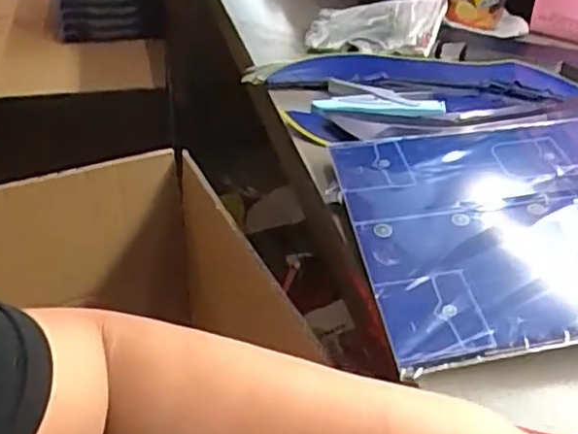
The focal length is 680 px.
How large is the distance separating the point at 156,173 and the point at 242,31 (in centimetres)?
26.6

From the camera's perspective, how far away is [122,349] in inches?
13.60

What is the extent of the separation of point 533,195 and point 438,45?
383mm

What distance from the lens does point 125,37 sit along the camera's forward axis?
6.441 ft

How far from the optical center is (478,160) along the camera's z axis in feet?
2.233

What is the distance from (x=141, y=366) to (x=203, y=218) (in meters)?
0.559

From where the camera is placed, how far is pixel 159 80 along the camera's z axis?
197.9 centimetres

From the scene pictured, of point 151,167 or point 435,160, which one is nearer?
point 435,160

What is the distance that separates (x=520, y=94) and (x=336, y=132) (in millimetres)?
250

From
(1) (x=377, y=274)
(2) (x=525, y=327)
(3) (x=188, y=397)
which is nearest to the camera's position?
(3) (x=188, y=397)

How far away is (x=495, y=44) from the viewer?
950 millimetres

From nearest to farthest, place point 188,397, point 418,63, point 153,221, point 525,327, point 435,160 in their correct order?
point 188,397 → point 525,327 → point 435,160 → point 418,63 → point 153,221

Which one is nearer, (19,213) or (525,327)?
(525,327)

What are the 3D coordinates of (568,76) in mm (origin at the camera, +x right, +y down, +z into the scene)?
(370, -186, 867)

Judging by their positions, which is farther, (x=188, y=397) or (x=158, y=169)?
(x=158, y=169)

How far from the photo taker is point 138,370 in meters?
0.339

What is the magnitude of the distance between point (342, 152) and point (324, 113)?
80mm

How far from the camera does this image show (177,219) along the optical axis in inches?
38.73

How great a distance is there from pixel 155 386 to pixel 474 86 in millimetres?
632

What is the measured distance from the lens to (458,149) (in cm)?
69.8

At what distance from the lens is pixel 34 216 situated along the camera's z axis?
3.393 ft

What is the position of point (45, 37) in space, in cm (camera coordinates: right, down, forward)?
(-77.7, -57.5, 217.2)

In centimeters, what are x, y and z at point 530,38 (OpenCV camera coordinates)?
(36.4, -26.9, 98.6)
